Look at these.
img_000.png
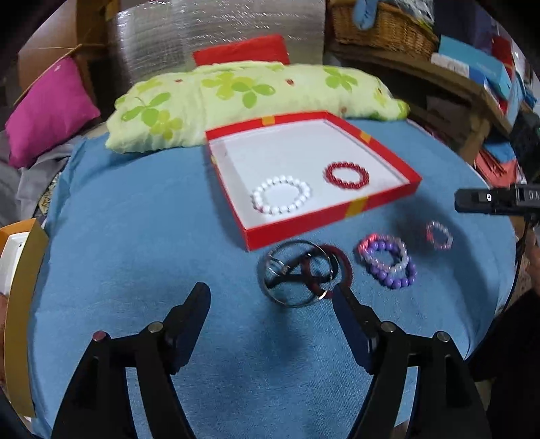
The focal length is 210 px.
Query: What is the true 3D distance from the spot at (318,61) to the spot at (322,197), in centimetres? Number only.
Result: 98.9
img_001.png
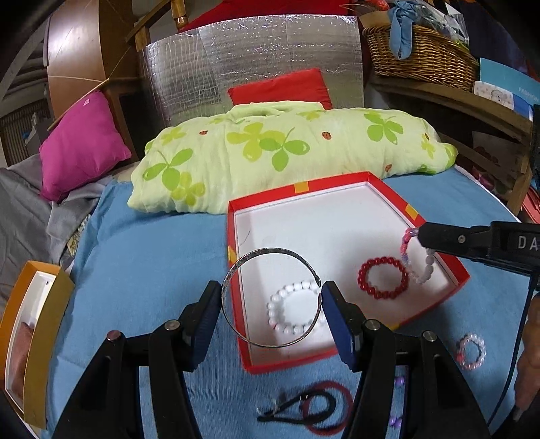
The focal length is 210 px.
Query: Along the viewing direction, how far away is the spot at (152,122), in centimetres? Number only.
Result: 77.7
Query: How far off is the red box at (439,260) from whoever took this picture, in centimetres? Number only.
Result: 20.7
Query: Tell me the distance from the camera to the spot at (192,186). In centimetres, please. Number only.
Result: 34.5
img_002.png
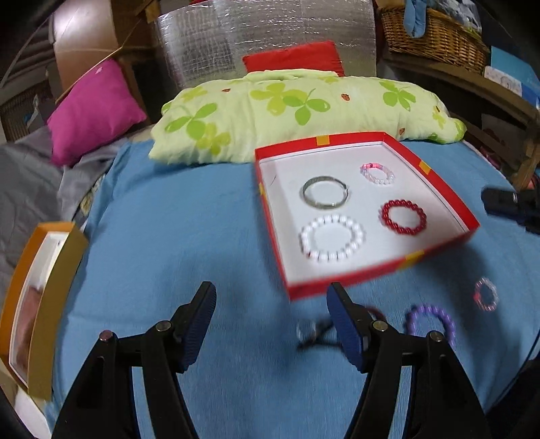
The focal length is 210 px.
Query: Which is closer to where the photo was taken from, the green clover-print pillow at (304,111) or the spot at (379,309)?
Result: spot at (379,309)
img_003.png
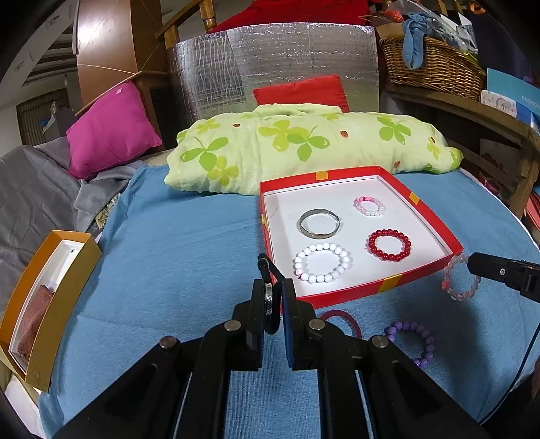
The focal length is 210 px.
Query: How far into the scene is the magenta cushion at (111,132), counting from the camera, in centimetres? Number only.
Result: 50.9
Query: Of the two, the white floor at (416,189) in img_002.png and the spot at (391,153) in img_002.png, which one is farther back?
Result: spot at (391,153) in img_002.png
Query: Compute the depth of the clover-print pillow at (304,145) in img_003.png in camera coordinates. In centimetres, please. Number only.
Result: 40.6
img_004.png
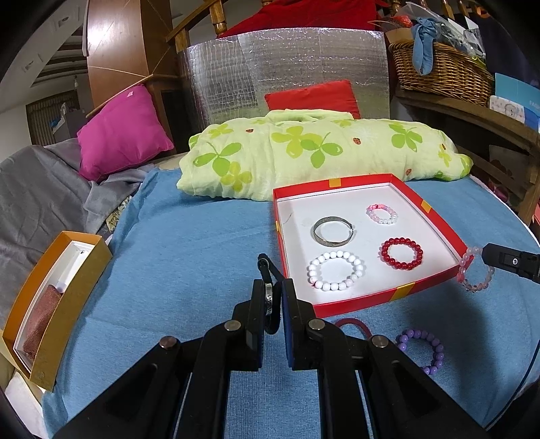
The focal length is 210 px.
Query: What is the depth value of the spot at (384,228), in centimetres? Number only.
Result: 29.4
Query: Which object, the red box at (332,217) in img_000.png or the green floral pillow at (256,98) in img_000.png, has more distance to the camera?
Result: green floral pillow
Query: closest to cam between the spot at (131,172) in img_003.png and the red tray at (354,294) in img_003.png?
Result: red tray at (354,294) in img_003.png
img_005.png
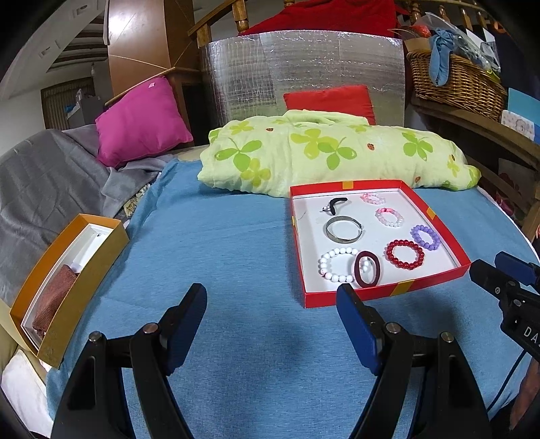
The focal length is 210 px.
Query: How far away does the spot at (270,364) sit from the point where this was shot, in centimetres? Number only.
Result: 18.7
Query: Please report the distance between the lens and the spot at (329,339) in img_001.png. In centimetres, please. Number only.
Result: 17.5
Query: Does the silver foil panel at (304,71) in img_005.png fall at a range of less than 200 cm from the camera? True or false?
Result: true
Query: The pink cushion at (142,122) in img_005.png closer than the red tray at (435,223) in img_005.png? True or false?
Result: false
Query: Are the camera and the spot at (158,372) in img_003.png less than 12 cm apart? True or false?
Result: true
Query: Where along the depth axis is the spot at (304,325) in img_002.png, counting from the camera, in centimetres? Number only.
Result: 16.9
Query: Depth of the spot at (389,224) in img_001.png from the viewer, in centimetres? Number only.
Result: 27.5
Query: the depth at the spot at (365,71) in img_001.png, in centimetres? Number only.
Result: 67.9
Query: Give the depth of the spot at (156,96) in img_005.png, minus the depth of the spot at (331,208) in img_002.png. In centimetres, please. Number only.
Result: 33.9
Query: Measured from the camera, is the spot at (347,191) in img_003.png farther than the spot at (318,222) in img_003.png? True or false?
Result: true
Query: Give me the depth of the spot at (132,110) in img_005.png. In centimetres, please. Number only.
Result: 56.8
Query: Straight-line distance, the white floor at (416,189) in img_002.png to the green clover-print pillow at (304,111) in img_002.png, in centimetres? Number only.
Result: 24.4
